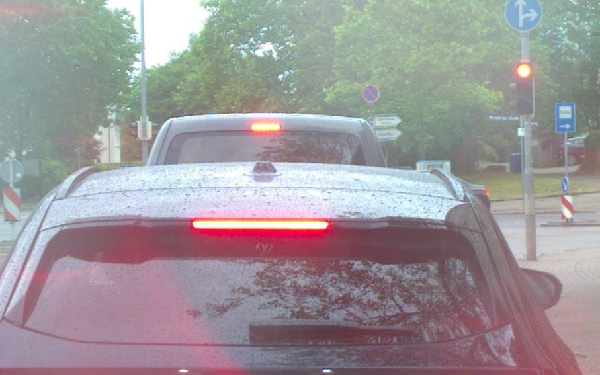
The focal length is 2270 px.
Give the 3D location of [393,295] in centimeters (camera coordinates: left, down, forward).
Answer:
(-22, 25, 534)

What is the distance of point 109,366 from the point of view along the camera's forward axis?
5381mm

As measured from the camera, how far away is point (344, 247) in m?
5.34

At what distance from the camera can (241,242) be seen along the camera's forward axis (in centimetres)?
565

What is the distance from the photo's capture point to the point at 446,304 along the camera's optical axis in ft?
17.7

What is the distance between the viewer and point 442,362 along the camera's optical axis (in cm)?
532

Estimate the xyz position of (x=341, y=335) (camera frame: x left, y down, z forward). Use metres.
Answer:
(-0.10, 0.34, 5.29)

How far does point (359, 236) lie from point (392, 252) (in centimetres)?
10

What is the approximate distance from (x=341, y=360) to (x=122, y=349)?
0.51 m

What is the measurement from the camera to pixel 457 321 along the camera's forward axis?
529 cm

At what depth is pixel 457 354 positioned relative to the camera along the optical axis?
529 cm

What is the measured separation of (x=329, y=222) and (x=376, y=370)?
0.36m

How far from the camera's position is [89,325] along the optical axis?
17.4 ft

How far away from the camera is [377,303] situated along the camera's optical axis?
17.5 ft

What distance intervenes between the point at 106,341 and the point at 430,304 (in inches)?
30.6

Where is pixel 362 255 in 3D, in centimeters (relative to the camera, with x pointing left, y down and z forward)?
(-15, 16, 534)
